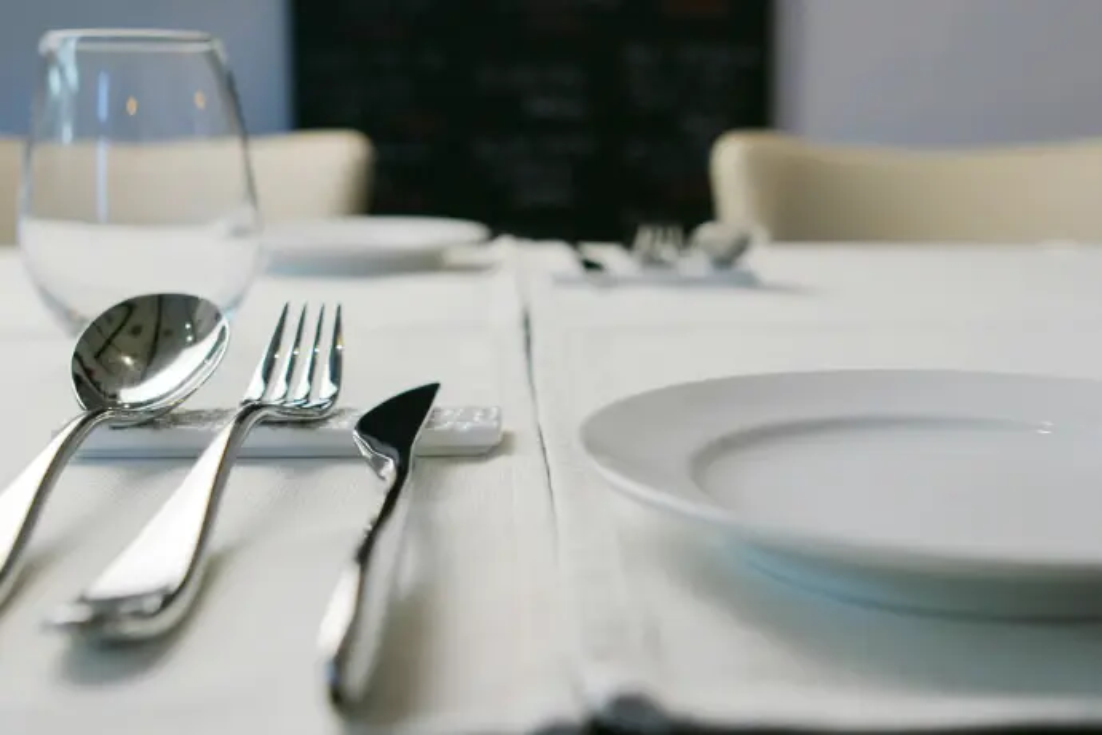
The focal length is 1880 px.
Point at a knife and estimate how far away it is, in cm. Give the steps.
Location: (372, 550)
Endpoints: (337, 707), (411, 390)
Size in pixels = √((411 - 337)² + (707 - 390)²) = 326 px
True size ≈ 8.1 cm
Distance from the camera = focal length · true size / size in pixels = 1880 · 8.1 / 326 = 46.7 cm
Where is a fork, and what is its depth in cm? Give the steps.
Location: (194, 505)
Endpoints: (101, 636), (337, 307)
Size in pixels = √((337 - 101)² + (636 - 307)²) = 405 px
True size ≈ 10.3 cm
Distance from the camera = focal length · true size / size in pixels = 1880 · 10.3 / 405 = 47.8 cm
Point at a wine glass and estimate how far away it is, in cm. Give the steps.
Location: (134, 174)
Endpoints: (128, 31), (141, 293)
Size in pixels = √((141 - 128)² + (293 - 31)²) = 262 px
True size ≈ 9.9 cm
Distance from the camera = focal length · true size / size in pixels = 1880 · 9.9 / 262 = 71.0 cm
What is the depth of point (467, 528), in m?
0.52
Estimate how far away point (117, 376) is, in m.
0.62
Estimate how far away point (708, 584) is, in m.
0.48
